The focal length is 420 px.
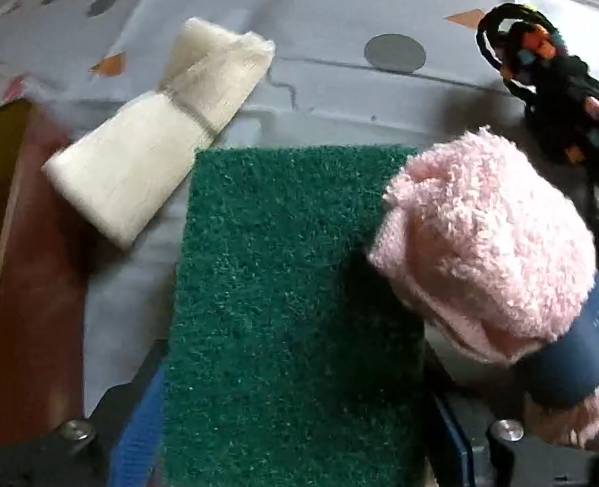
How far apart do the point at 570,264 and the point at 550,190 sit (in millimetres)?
18

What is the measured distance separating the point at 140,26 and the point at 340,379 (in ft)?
0.80

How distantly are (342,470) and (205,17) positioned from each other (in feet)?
0.79

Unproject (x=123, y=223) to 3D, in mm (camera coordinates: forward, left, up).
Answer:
(151, 68, 7)

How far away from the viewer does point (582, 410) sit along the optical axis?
0.08 m

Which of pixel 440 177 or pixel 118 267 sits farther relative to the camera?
pixel 118 267

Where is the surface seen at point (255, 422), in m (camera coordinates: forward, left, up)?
(0.095, 0.011, -0.044)

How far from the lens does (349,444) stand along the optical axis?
0.300ft

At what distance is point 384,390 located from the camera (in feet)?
0.31

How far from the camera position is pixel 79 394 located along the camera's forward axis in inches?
5.62

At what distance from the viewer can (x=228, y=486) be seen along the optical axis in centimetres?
9.0

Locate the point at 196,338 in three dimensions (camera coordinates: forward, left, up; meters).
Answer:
(0.101, 0.026, -0.024)

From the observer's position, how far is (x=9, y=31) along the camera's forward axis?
28.1 centimetres

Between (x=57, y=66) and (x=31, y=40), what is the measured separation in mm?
76

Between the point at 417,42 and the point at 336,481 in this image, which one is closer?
the point at 336,481

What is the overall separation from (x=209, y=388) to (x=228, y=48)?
13.8cm

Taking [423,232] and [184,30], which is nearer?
[423,232]

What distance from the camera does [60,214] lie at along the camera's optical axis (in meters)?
0.15

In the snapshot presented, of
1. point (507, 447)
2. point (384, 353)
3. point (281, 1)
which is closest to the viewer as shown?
point (507, 447)

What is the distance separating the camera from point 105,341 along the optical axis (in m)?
0.15

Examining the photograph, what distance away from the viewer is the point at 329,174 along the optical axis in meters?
0.11

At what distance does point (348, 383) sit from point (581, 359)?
59mm

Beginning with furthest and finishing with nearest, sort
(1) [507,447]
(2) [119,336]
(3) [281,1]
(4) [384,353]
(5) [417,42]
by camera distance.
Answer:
(3) [281,1]
(5) [417,42]
(2) [119,336]
(4) [384,353]
(1) [507,447]
